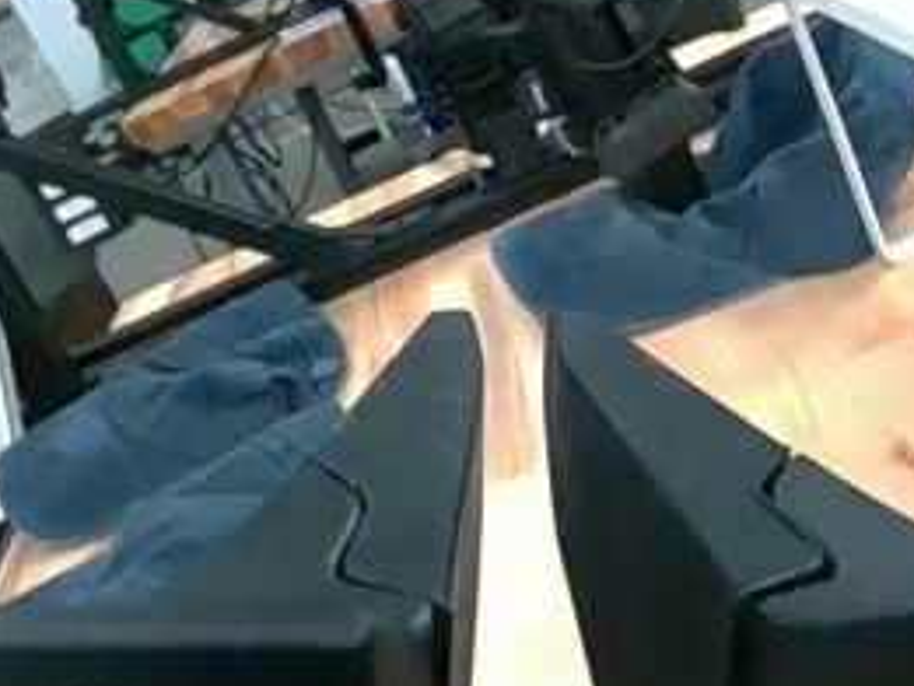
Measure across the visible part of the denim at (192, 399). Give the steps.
True size: about 21.3 cm
Opposite edges: (5, 507), (327, 323)
Apparent size = sqrt((327 - 5)^2 + (507 - 323)^2) = 371 px
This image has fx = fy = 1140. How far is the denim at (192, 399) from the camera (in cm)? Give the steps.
Distance = focal length * true size / apparent size = 1140 * 21.3 / 371 = 65.5 cm
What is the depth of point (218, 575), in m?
0.06
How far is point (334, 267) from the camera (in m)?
0.79
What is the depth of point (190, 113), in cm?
176.9
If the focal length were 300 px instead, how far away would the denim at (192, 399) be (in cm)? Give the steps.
Distance = focal length * true size / apparent size = 300 * 21.3 / 371 = 17.2 cm
